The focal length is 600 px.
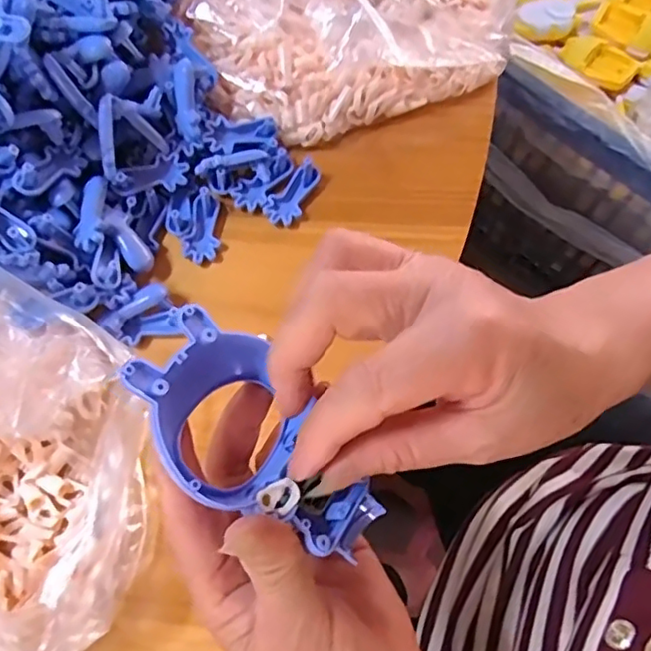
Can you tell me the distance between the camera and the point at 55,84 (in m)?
0.292

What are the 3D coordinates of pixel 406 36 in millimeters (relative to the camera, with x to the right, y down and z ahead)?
(44, -157, 326)

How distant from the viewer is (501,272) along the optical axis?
1.137 m

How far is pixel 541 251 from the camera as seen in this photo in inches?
41.10

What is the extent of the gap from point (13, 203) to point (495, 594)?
33.1 cm

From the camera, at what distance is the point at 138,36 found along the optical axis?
33.0cm

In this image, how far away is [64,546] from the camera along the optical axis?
0.845 ft

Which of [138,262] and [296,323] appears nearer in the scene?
[296,323]

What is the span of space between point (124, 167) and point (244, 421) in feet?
0.537

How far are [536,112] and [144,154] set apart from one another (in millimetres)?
643

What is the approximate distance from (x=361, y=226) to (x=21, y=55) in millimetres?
186

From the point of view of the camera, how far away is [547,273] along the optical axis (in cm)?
106.3

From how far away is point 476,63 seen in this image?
0.336 m

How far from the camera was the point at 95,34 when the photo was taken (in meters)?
0.297

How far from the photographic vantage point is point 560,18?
0.906 m

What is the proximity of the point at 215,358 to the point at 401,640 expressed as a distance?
0.128 metres

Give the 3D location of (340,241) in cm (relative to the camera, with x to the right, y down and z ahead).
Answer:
(0.5, -2.8, 19.9)

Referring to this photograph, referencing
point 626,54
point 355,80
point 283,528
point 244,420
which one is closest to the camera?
point 283,528

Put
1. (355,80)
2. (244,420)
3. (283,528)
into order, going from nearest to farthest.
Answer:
(283,528), (244,420), (355,80)

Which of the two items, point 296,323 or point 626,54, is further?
point 626,54

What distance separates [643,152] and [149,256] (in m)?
0.664

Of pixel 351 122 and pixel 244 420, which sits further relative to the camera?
pixel 351 122

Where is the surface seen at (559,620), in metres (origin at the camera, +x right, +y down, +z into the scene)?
(0.117, 0.147, 0.299)
